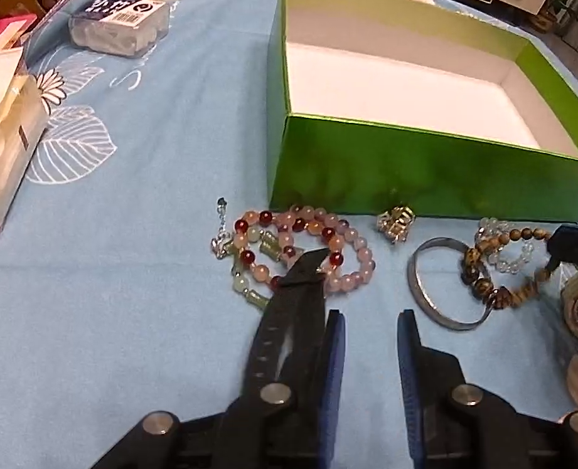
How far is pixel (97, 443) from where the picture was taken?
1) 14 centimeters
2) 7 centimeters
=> 1
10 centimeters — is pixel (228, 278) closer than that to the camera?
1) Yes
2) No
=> 2
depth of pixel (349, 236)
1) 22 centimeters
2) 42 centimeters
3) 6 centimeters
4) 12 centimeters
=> 1
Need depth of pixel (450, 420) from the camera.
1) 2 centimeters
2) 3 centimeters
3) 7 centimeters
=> 3
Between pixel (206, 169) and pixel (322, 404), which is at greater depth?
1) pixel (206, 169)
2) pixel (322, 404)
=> 1
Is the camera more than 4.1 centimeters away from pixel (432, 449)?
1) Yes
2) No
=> 1
